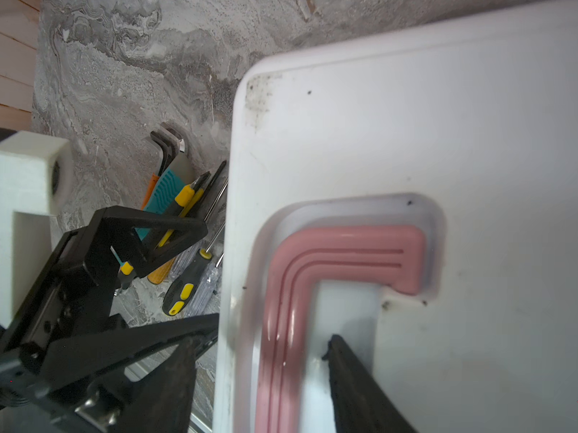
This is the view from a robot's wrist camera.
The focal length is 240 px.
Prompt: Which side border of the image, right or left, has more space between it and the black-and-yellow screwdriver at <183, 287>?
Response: right

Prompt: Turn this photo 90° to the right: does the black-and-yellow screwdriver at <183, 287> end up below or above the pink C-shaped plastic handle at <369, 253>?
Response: above

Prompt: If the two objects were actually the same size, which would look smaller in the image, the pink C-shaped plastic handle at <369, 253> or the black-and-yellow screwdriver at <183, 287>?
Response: the black-and-yellow screwdriver

